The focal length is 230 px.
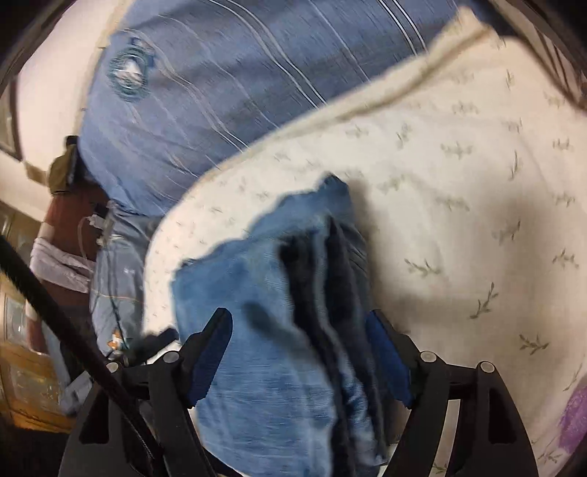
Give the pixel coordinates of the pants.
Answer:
(264,323)

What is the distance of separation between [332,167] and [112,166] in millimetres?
612

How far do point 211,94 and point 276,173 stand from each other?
177 mm

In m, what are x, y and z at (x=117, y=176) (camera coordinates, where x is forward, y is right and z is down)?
(0.466, -0.509, -0.210)

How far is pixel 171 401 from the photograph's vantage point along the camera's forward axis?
0.05m

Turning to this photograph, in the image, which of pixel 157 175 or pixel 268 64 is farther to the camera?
pixel 157 175

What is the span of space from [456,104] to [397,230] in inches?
5.08

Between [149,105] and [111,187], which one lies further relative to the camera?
[111,187]

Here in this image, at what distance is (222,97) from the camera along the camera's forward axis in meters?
0.26

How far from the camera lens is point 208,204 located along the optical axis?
1.102 ft

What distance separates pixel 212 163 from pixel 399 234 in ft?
1.14

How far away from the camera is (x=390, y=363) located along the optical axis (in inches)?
2.94

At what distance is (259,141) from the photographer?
0.31 metres

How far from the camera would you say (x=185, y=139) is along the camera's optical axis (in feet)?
1.10

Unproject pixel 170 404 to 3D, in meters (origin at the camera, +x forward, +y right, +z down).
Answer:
(0.047, -0.037, 0.044)

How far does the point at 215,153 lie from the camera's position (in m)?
0.35

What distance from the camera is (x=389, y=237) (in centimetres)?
14.7

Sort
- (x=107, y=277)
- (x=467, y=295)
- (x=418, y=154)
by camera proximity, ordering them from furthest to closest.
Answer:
(x=107, y=277) → (x=418, y=154) → (x=467, y=295)
